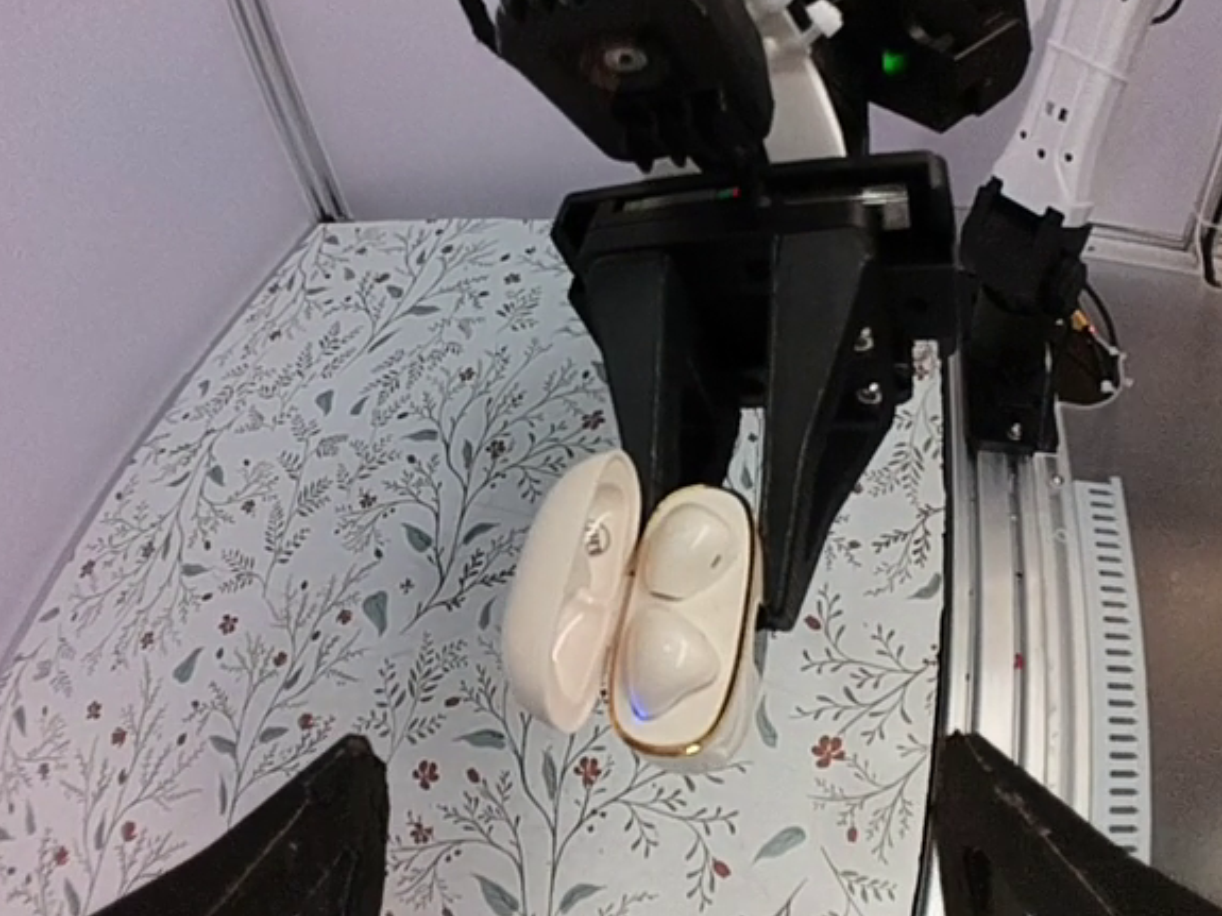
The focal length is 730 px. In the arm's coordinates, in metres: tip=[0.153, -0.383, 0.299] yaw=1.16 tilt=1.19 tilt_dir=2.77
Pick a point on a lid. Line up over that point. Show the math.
Lid: at (568, 591)
Where the gripper would land: (710, 909)
Error right in the picture: about -0.015 m
Error up in the picture: about 0.030 m
Picture right, in the arm's axes = (cos(yaw), sin(yaw)) = (cos(1.16), sin(1.16)) = (0.399, 0.917)
Picture up, in the arm's axes = (-sin(yaw), cos(yaw)) = (-0.917, 0.399)
Move = error right * picture right + error up * picture up = -0.015 * (0.399, 0.917) + 0.030 * (-0.917, 0.399) = (-0.033, -0.002) m
New position = tip + move = (0.153, -0.383) + (-0.033, -0.002) = (0.120, -0.385) m
Distance to move = sqrt((-0.033)^2 + (-0.002)^2) = 0.033 m
Lined up to begin with (within 0.02 m)? 0.033 >= 0.02, so no
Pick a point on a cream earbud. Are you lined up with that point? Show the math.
Cream earbud: at (672, 662)
Where the gripper would land: (710, 909)
Error right in the picture: about 0.001 m
Error up in the picture: about 0.020 m
Picture right, in the arm's axes = (cos(yaw), sin(yaw)) = (cos(1.16), sin(1.16)) = (0.399, 0.917)
Picture up, in the arm's axes = (-sin(yaw), cos(yaw)) = (-0.917, 0.399)
Move = error right * picture right + error up * picture up = 0.001 * (0.399, 0.917) + 0.020 * (-0.917, 0.399) = (-0.018, 0.009) m
New position = tip + move = (0.153, -0.383) + (-0.018, 0.009) = (0.135, -0.374) m
Distance to move = sqrt((-0.018)^2 + 0.009^2) = 0.02012 m
Lined up (within 0.02 m)? 0.02012 >= 0.02, so no
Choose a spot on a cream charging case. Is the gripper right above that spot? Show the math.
Cream charging case: at (657, 608)
Where the gripper would land: (710, 909)
Error right in the picture: about -0.001 m
Error up in the picture: about 0.031 m
Picture right, in the arm's axes = (cos(yaw), sin(yaw)) = (cos(1.16), sin(1.16)) = (0.399, 0.917)
Picture up, in the arm's axes = (-sin(yaw), cos(yaw)) = (-0.917, 0.399)
Move = error right * picture right + error up * picture up = -0.001 * (0.399, 0.917) + 0.031 * (-0.917, 0.399) = (-0.029, 0.011) m
New position = tip + move = (0.153, -0.383) + (-0.029, 0.011) = (0.124, -0.372) m
Distance to move = sqrt((-0.029)^2 + 0.011^2) = 0.031 m
Lined up (within 0.02 m)? 0.031 >= 0.02, so no
